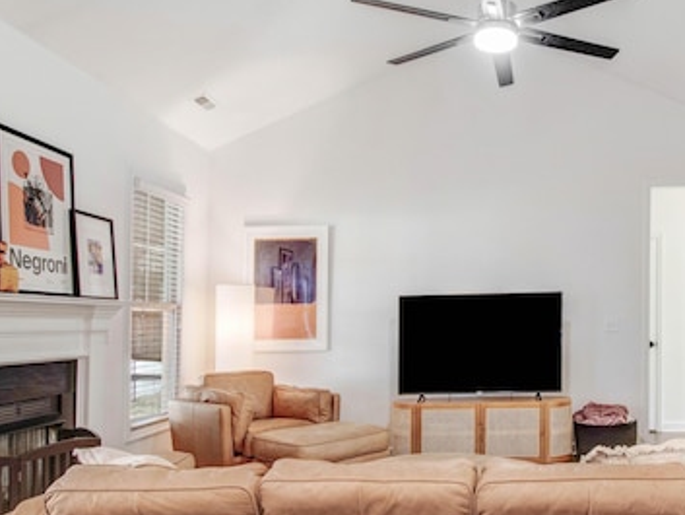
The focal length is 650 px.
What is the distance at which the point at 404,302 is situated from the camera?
552cm

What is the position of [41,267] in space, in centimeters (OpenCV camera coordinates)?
(-163, 7, 392)

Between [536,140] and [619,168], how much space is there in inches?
30.8

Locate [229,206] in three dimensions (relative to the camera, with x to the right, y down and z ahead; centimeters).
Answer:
(-99, -44, 626)

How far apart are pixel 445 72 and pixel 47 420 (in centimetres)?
417

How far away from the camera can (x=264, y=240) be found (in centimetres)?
611

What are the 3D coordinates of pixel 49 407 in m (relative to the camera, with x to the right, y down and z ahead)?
(-1.63, 0.86, 3.94)

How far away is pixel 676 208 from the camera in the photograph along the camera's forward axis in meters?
6.37

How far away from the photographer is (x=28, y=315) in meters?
3.70

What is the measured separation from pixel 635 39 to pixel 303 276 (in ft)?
11.1

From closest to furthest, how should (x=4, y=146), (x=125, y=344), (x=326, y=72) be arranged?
(x=4, y=146)
(x=125, y=344)
(x=326, y=72)

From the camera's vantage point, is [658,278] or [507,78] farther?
[658,278]

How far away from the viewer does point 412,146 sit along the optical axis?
19.6 ft

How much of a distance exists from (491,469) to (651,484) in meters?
0.44

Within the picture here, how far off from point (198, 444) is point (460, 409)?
2.00 m

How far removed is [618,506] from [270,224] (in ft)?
15.9

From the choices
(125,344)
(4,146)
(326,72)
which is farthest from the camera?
(326,72)

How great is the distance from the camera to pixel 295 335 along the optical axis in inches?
235

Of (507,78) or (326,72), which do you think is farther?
(326,72)

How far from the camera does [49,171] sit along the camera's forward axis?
407 cm

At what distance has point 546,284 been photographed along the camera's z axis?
558cm

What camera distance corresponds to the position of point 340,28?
502cm

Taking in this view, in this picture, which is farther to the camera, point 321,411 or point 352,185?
point 352,185
